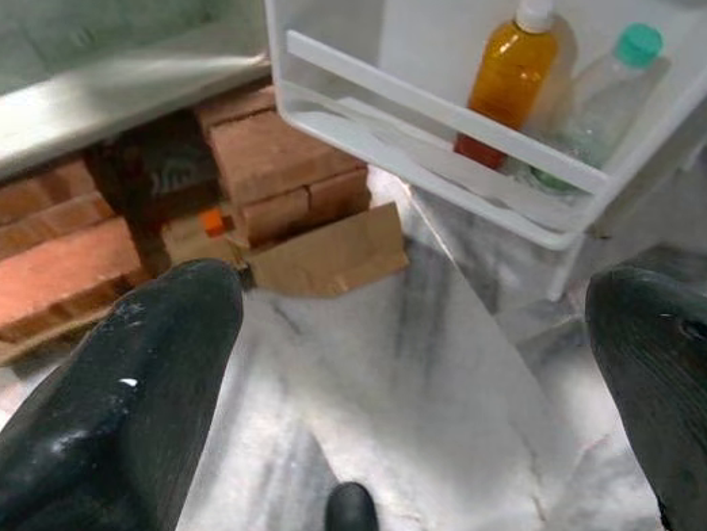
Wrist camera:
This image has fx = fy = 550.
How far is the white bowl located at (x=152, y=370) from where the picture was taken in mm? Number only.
Not visible
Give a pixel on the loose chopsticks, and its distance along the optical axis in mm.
Not in frame
